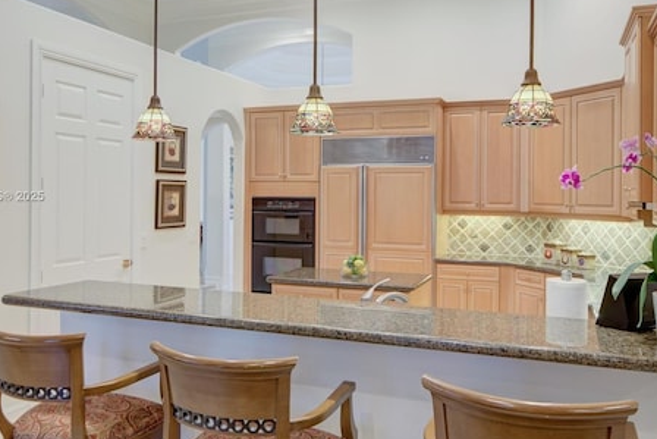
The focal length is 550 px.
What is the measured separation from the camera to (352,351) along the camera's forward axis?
2.00 metres

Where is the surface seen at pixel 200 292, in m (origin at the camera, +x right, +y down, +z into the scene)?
(-0.57, 0.33, 2.46)

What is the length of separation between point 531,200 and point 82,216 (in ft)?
12.4

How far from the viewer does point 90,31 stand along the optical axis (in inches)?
152

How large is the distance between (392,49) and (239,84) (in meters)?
1.65

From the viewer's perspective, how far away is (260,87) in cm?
605

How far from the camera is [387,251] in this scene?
5239 mm

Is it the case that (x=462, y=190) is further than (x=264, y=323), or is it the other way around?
(x=462, y=190)

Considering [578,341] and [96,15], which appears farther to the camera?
[96,15]

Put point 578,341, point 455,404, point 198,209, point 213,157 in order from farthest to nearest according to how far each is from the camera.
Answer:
point 213,157 > point 198,209 > point 578,341 > point 455,404

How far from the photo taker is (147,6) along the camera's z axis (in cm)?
632

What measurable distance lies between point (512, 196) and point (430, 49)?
173 cm

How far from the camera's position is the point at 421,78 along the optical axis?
5579 millimetres

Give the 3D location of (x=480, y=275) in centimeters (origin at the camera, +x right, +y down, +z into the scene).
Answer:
(139, 51, 502)

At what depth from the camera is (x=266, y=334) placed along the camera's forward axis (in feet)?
6.96

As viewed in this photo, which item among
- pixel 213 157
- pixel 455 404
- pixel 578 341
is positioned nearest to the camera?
pixel 455 404

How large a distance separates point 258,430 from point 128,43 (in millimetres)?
3562

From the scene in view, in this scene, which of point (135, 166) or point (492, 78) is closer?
point (135, 166)

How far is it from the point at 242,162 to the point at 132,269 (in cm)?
190

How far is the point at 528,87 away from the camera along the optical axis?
1.98 m

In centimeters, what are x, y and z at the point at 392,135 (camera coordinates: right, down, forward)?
(62, -81, 525)

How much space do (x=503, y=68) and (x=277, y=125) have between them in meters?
2.34

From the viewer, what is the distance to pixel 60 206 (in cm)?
373
